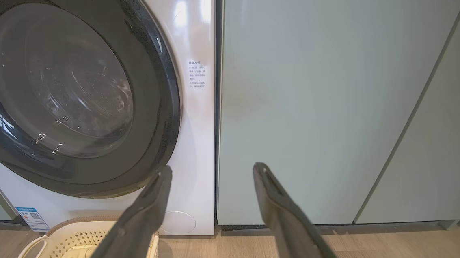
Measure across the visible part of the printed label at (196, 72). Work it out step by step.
True span ≈ 4.7 cm
Edges: (196, 61), (198, 88)
Span in pixels = √((198 − 196)² + (88 − 61)²) = 27 px
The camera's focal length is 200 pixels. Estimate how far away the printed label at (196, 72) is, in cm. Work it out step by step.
Distance from the camera = focal length × true span / span in pixels = 200 × 4.7 / 27 = 34.8 cm
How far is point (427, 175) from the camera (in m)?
0.497
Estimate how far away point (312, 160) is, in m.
0.464
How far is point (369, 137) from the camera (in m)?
0.435
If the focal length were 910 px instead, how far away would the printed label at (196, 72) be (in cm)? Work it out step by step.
Distance from the camera = focal length × true span / span in pixels = 910 × 4.7 / 27 = 158.4 cm
